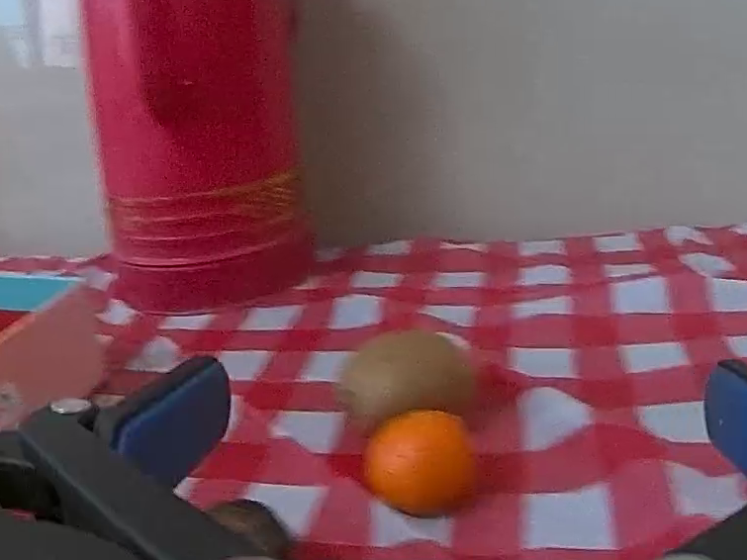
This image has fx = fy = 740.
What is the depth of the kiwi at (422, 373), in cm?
30.9
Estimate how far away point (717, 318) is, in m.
0.39
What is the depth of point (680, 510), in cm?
21.8
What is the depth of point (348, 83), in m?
0.57
